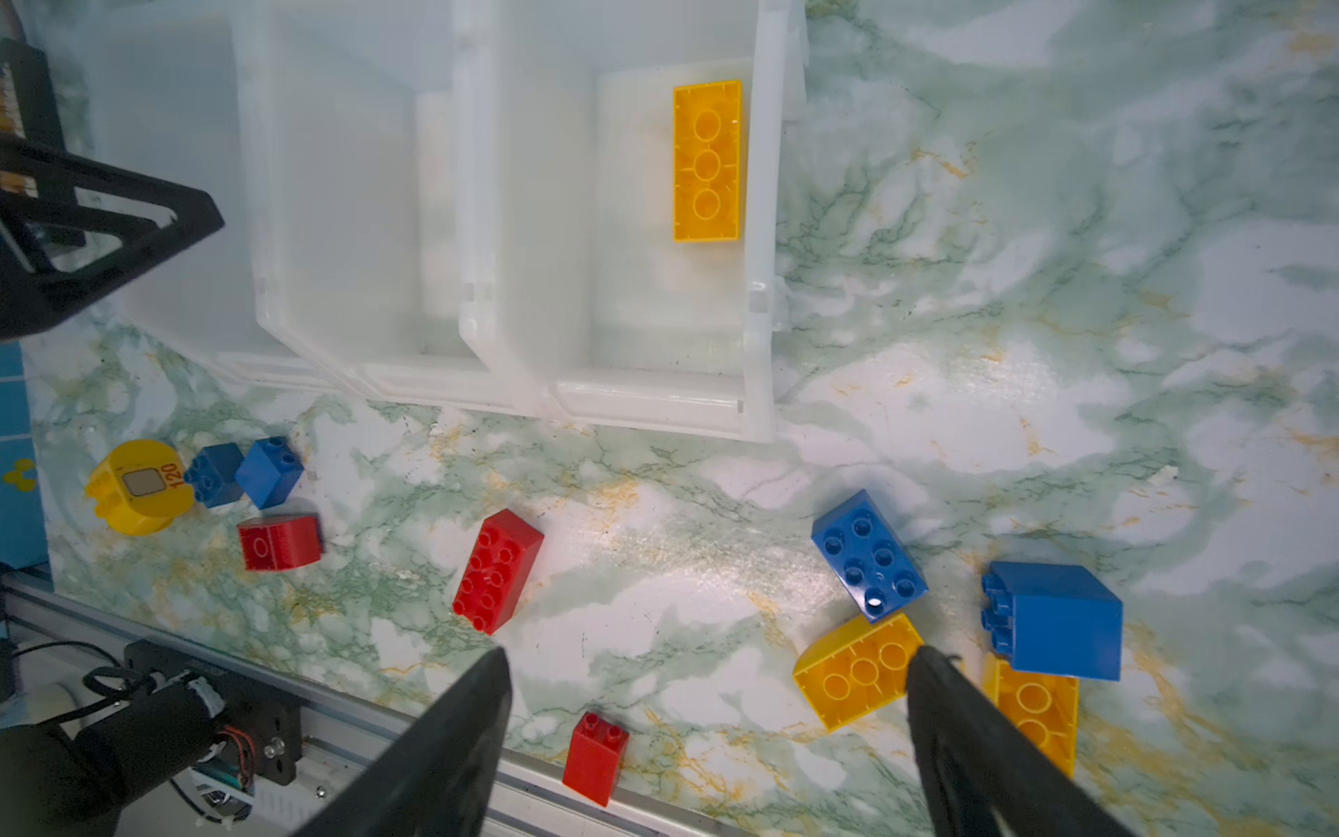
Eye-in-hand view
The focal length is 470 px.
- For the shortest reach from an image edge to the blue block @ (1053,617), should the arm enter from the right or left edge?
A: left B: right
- B
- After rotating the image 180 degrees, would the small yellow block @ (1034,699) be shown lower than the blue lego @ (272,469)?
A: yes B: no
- B
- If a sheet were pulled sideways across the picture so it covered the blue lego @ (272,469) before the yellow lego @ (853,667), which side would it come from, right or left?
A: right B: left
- B
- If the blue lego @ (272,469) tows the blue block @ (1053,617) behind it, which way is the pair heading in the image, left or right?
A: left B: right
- A
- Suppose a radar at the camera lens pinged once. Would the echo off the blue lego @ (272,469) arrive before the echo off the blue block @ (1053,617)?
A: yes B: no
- B
